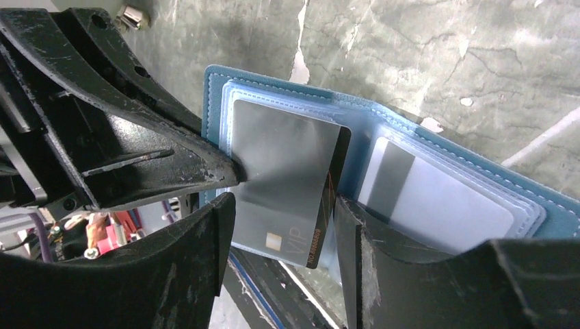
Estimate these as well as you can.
quick check: the wallet left or right of the tool tip
Answer: right
How far are you from the grey credit card located at (288, 145)? Measure from the fingertips. (Unit: inches)
Answer: About 1.3 in from the grey credit card located at (288, 145).
